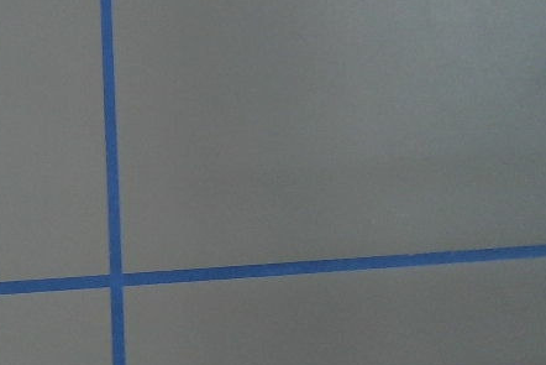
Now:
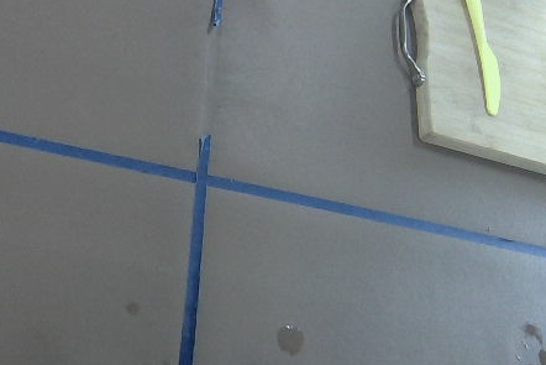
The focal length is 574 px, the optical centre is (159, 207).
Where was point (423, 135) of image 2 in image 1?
out of view
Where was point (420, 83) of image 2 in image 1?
out of view
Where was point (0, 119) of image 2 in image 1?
[416, 241]
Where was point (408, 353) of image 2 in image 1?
out of view
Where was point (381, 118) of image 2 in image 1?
out of view
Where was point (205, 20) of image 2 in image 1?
out of view
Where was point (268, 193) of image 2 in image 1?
out of view
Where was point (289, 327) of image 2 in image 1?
out of view
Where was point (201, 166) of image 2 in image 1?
out of view
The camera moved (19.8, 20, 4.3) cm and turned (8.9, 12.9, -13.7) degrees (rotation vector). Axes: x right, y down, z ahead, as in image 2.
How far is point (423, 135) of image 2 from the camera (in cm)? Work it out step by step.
Match in image 1: out of view, so can't triangulate
Depth by eye ≈ 53.7 cm
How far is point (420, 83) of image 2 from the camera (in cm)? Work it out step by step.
Match in image 1: out of view, so can't triangulate
Depth by eye ≈ 55.5 cm
